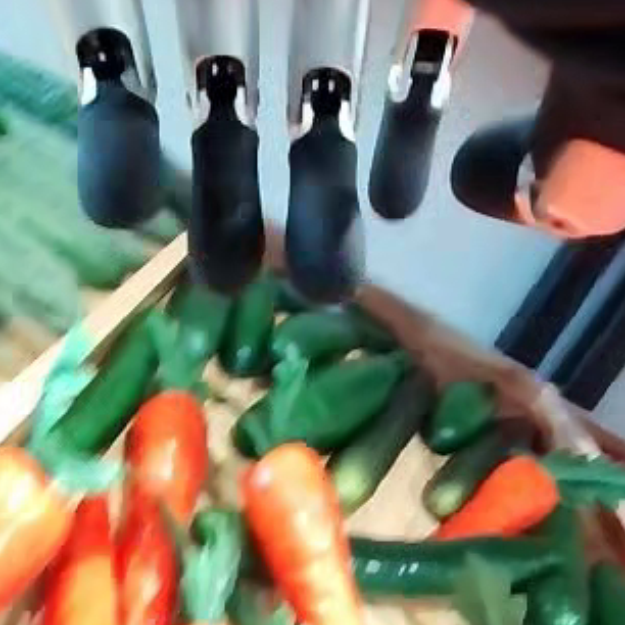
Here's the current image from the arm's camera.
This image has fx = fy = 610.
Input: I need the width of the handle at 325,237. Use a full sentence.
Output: The handle at 325,237 measures 0.016 meters across.
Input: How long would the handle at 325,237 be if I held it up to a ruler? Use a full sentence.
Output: The longest visible dimension of the handle at 325,237 is 0.040 meters.
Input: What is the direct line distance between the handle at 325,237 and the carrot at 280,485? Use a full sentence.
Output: distance from the handle at 325,237 to the carrot at 280,485 is roughly 0.192 meters
